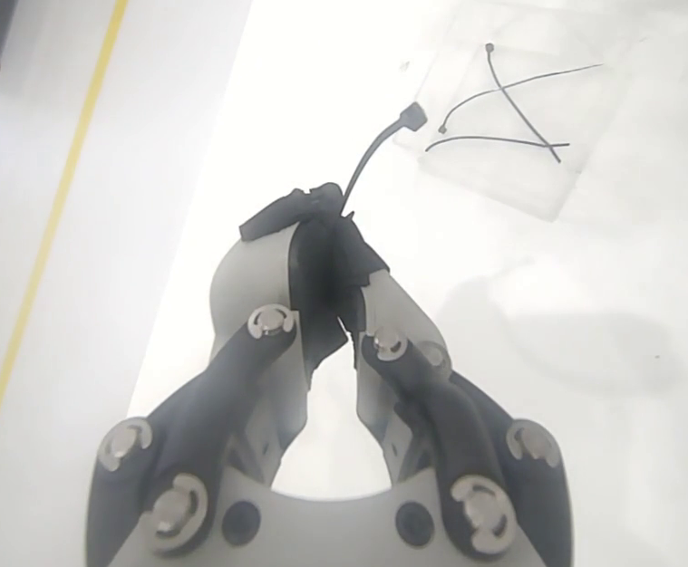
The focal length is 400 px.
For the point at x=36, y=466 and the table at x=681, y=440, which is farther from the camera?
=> The point at x=36, y=466, by depth.
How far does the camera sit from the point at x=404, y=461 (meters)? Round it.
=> Roughly 0.09m.
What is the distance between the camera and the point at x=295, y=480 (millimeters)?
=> It's about 315mm away.
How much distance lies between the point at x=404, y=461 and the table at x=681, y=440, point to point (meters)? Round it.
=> Around 0.19m.
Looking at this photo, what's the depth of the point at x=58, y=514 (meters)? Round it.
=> 1.65m.
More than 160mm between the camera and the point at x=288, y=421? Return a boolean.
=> False
